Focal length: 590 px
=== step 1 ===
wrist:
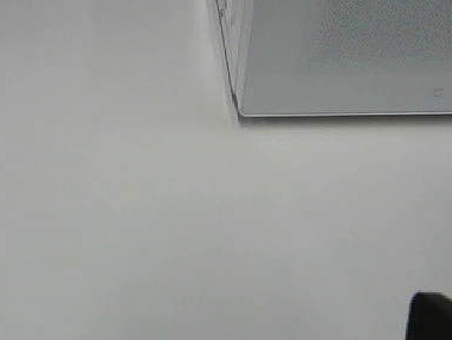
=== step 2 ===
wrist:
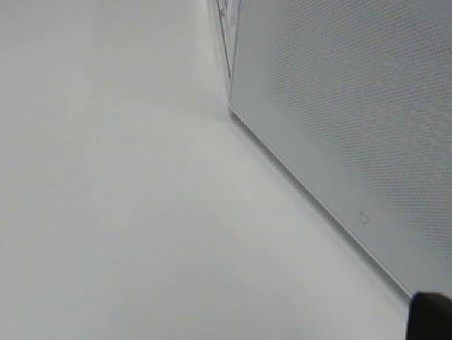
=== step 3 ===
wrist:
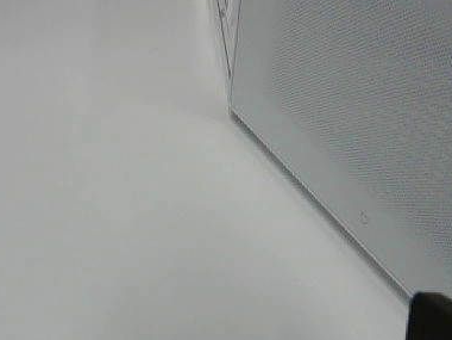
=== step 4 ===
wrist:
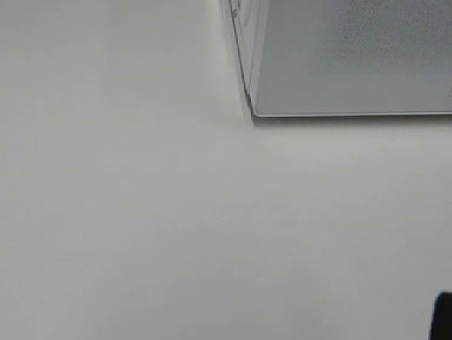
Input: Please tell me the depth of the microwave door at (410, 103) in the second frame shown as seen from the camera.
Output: 35cm.
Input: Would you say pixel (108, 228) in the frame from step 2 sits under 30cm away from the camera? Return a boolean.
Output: False
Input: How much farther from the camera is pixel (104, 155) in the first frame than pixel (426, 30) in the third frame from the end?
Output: 18cm.
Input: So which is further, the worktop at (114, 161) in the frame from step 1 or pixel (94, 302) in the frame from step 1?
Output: The worktop at (114, 161) in the frame from step 1.
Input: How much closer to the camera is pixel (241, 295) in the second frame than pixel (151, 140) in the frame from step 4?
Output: 9cm.
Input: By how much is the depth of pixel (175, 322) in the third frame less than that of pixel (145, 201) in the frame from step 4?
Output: 6cm.
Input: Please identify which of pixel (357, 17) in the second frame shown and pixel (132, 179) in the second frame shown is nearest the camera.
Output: Pixel (357, 17) in the second frame shown.
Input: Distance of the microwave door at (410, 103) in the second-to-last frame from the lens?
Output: 35cm.
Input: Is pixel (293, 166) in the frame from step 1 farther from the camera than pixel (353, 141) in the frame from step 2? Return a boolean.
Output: True
